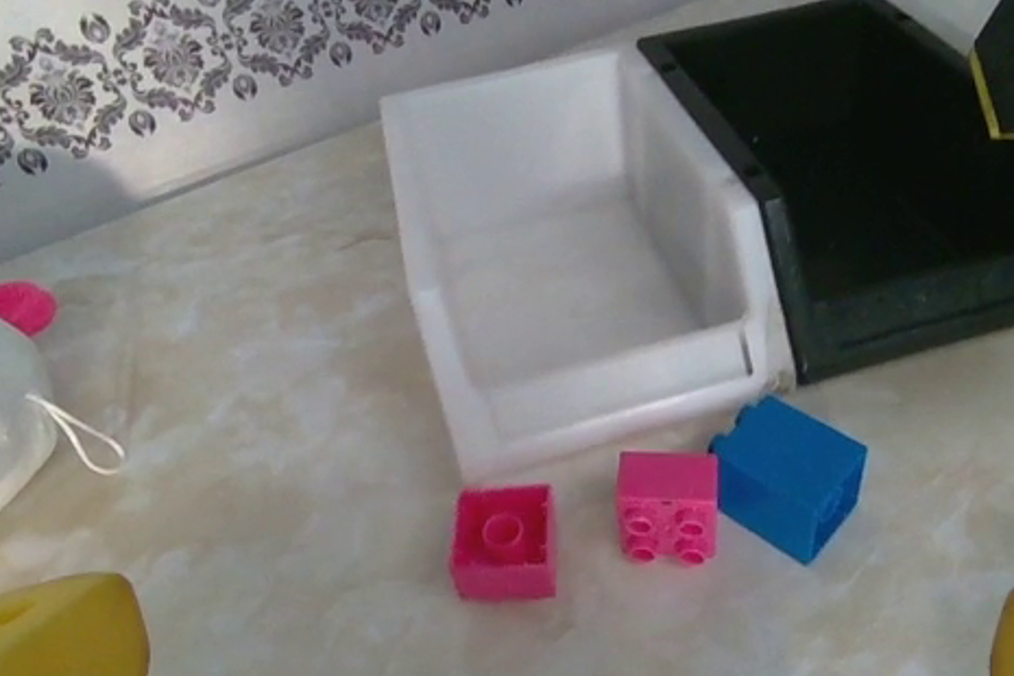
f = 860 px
Prompt: Real dimensions only: which is smaller, the pink brick at (668,491) or the blue brick at (788,469)?
(A) the pink brick (B) the blue brick
Response: A

Prompt: For horizontal centring in the photo, must the pink brick at (668,491) travel left or right?
(A) right (B) left
Response: B

Prompt: If the pink brick at (668,491) marks the destination, how far should the blue brick at (788,469) travel left/right, up/down and forward/back as the camera sees it?
(A) right: 3.8 centimetres, then down: 0.7 centimetres, then back: 0.1 centimetres (B) left: 3.8 centimetres, then down: 0.7 centimetres, then back: 0.1 centimetres
Response: B

